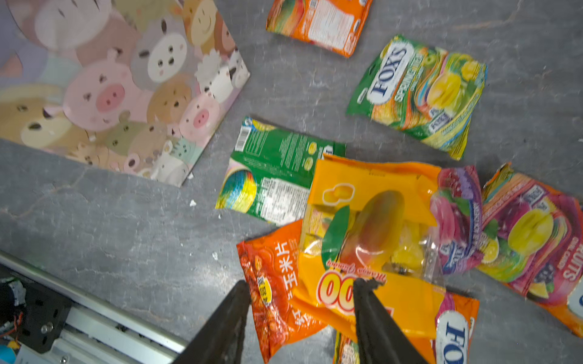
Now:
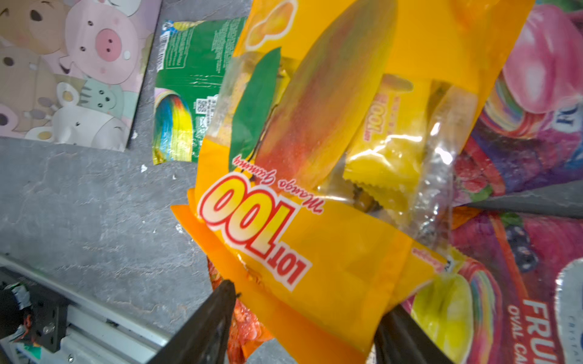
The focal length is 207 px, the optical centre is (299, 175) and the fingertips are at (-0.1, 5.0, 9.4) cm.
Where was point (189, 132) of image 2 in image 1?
[253, 196]
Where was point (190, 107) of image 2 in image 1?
[258, 181]
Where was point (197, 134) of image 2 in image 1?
[257, 198]
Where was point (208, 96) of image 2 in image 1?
[271, 178]
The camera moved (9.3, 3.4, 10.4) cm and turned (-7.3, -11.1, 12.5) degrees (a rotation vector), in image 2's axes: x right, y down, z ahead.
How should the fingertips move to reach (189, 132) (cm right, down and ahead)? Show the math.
In image 1: (253, 196)
Lens distortion: small
Corrected for the turn = (253, 196) rotated by (7.3, 11.1, -12.5) degrees = (296, 174)
Disparity in x = 296 - 189 = 107 px
Pixels from centre = 296 - 299 = -3 px
Depth = (focal length * move right - pixels from centre * move ahead) / disparity = (207 * 9.3 - (-3) * 10.4) / 107 = (1925.1 - (-31.2)) / 107 = 1956.3 / 107 = 18.3 cm
Right of the camera ~ -9.7 cm
Down from the camera ~ -3.6 cm
Offset = (right, down, depth) - fingertips = (-9.7, -3.6, 18.3) - (-0.1, 5.0, 9.4) = (-9.6, -8.6, 8.9) cm
Between the fingers? no
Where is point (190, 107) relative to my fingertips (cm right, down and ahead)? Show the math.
In image 1: (258, 181)
Lens distortion: small
Corrected for the turn = (258, 181) rotated by (7.3, 11.1, -12.5) degrees = (298, 159)
Disparity in x = 298 - 190 = 108 px
Pixels from centre = 298 - 299 = -1 px
Depth = (focal length * move right - pixels from centre * move ahead) / disparity = (207 * 9.3 - (-1) * 10.4) / 108 = (1925.1 - (-10.4)) / 108 = 1935.5 / 108 = 17.9 cm
Right of the camera ~ -9.4 cm
Down from the camera ~ -5.6 cm
Offset = (right, down, depth) - fingertips = (-9.4, -5.6, 17.9) - (-0.1, 5.0, 9.4) = (-9.3, -10.6, 8.5) cm
Between the fingers? no
